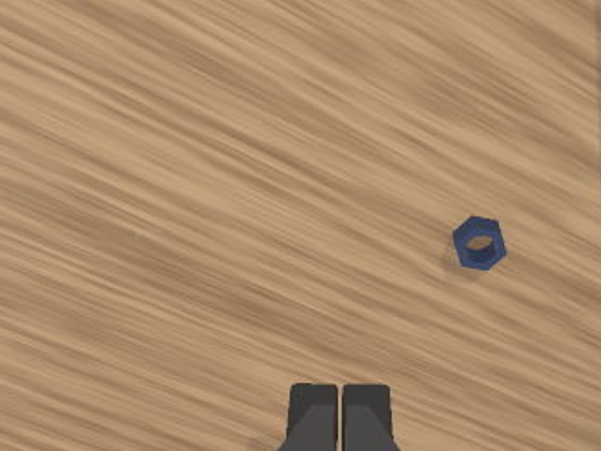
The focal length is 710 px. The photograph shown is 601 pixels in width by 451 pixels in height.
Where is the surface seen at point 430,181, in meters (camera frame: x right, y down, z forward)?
(0.026, -0.009, 0.141)

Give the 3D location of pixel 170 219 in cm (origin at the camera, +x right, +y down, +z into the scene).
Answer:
(-2.7, -0.1, 15.0)

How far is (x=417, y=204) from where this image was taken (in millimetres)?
143

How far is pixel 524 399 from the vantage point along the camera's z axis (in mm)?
169

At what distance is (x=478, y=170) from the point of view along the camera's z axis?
13.9cm

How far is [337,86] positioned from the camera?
0.132 m

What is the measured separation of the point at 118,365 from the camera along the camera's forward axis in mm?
172

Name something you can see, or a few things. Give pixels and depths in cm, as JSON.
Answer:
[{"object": "nut", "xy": [480, 255], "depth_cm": 14.6}]

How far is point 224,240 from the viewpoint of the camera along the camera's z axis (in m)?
0.151

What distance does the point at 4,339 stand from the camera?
17.0 cm

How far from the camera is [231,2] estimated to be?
0.413 feet
